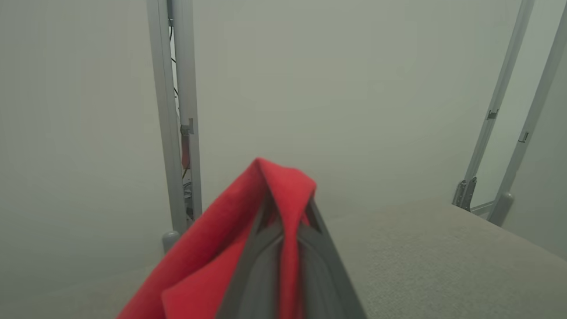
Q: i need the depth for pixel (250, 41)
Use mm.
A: 585 millimetres.
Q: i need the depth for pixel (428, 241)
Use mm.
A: 477 millimetres.
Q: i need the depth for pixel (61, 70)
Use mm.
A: 469 millimetres.
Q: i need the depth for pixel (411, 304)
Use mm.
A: 347 millimetres.
